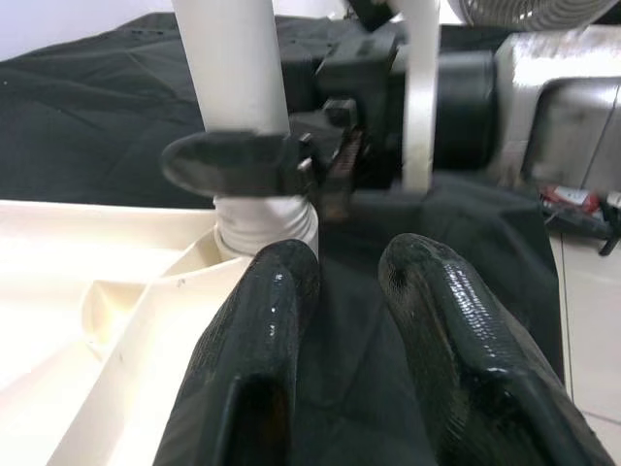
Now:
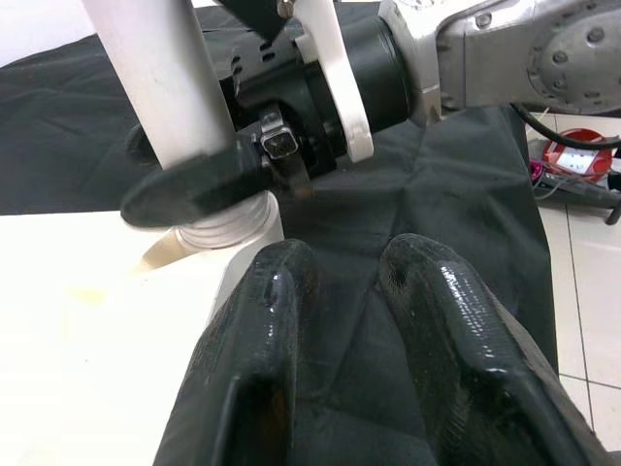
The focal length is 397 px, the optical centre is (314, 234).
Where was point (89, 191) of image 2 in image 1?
[109, 186]
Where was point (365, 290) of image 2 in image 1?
[380, 305]
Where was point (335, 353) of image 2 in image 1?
[349, 363]
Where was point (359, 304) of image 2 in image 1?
[374, 317]
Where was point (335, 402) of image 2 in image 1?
[348, 410]
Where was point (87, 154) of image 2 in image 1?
[108, 150]
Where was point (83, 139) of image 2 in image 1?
[104, 134]
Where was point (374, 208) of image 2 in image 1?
[389, 225]
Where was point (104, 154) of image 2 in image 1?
[124, 151]
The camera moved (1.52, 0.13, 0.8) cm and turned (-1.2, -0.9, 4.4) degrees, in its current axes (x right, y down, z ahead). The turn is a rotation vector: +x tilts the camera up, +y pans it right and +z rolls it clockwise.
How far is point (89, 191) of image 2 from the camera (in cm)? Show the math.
Same point in image 1: (109, 186)
Lens distortion: small
Corrected for the turn = (109, 186) rotated by (1.2, 0.9, -4.4) degrees = (113, 194)
Disparity in x = 113 − 89 = 24 px
Pixels from centre = 113 − 314 = -201 px
Depth = (focal length × move right − pixels from centre × move ahead) / disparity = (397 × 1.52 − (-201) × 0.8) / 24 = (603.44 − (-160.8)) / 24 = 764.24 / 24 = 31.8 cm
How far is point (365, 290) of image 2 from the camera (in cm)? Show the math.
Same point in image 1: (380, 305)
Lens distortion: small
Corrected for the turn = (380, 305) rotated by (1.2, 0.9, -4.4) degrees = (391, 291)
Disparity in x = 391 − 365 = 26 px
Pixels from centre = 391 − 314 = 77 px
Depth = (focal length × move right − pixels from centre × move ahead) / disparity = (397 × 1.52 − 77 × 0.8) / 26 = (603.44 − 61.6) / 26 = 541.84 / 26 = 20.8 cm
